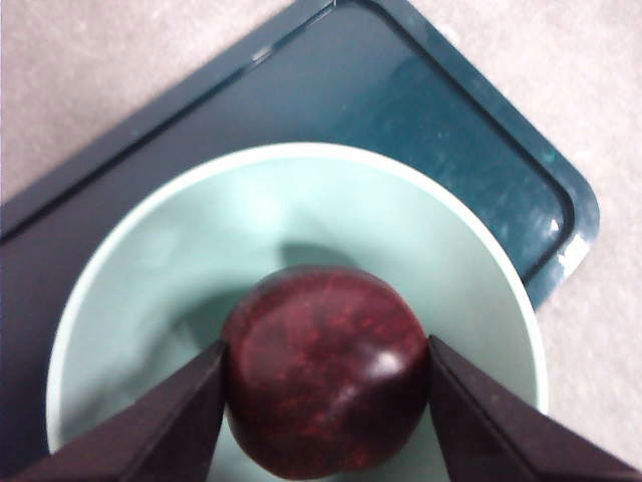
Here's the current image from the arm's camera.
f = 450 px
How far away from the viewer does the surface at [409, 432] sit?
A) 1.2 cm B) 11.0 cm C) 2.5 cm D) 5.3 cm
B
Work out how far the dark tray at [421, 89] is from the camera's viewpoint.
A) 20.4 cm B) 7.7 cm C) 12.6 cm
A
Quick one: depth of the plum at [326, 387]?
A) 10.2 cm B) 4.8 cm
A
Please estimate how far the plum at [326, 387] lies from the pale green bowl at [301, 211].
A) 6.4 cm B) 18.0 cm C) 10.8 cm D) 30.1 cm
A
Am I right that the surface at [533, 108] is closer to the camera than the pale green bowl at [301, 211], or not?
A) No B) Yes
A
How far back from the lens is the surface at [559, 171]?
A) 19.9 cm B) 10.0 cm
A
